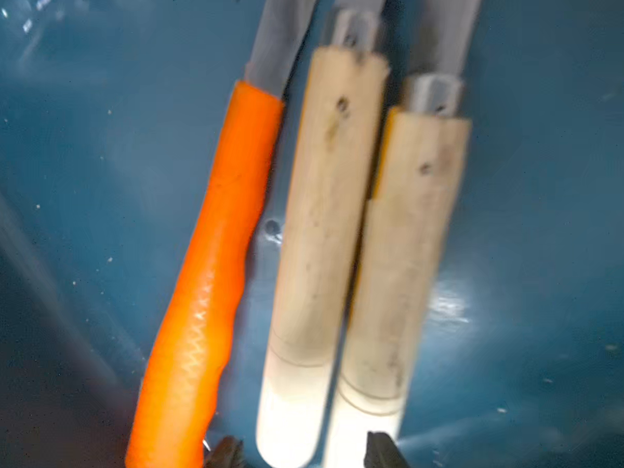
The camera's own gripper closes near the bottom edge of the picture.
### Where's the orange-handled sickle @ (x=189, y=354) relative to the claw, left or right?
Hmm, left.

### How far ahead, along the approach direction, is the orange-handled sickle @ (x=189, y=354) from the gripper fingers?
30mm.

